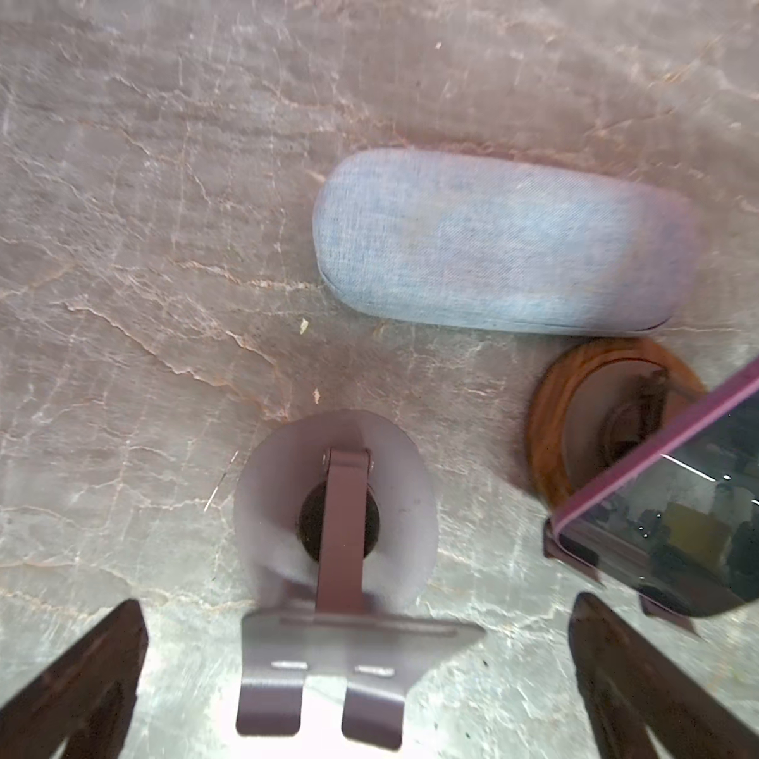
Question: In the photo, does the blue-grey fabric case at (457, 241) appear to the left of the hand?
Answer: no

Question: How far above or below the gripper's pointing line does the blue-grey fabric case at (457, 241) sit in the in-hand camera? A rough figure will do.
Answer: up 6 centimeters

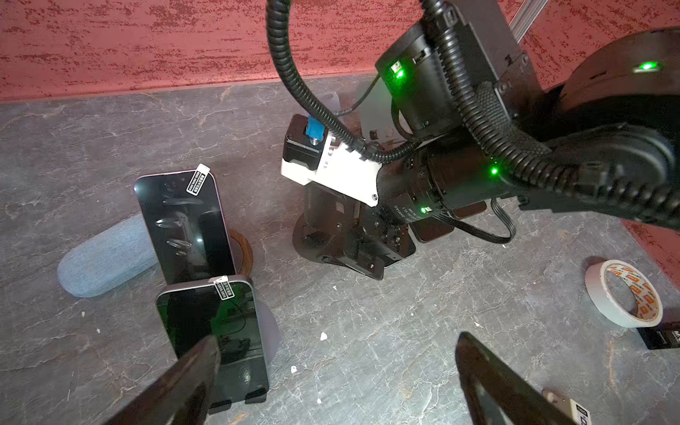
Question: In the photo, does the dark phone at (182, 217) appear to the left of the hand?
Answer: yes

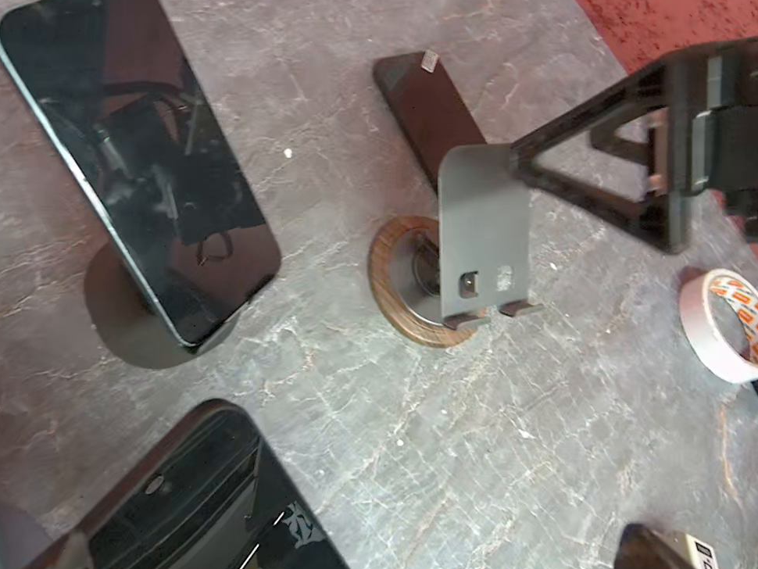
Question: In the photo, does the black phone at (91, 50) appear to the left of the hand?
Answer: yes

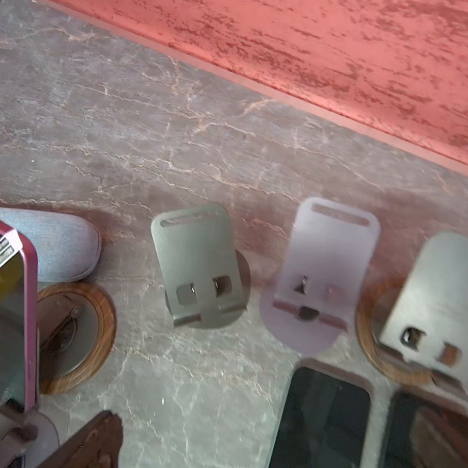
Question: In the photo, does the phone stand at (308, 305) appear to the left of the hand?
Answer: no

